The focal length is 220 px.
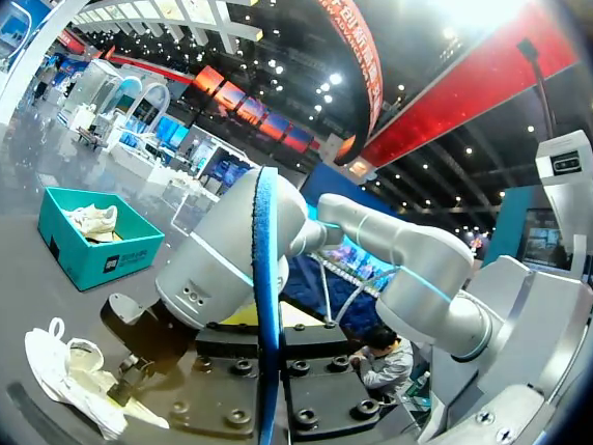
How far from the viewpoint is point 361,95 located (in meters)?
4.182

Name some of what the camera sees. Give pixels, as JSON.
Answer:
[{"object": "insole", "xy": [264, 286]}]

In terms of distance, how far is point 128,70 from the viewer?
334.9cm

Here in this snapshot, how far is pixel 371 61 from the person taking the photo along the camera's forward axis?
324.3cm

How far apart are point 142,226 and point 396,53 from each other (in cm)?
484.6

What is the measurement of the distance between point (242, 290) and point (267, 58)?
20.864ft

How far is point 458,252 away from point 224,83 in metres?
7.666

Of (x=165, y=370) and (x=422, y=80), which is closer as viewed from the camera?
(x=165, y=370)

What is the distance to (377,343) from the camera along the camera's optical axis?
1.182 metres

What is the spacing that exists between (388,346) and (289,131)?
6680 millimetres

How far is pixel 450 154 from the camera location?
4.526 m

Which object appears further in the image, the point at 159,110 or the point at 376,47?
the point at 159,110

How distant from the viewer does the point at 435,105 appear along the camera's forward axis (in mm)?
3331

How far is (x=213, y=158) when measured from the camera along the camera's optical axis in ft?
20.650

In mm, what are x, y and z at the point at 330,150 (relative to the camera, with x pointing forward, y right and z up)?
(6714, 1093, 2277)

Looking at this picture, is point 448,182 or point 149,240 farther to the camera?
point 448,182

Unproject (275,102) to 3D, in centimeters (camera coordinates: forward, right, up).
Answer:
(629.3, -63.1, 386.7)

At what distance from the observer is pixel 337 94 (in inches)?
193.05
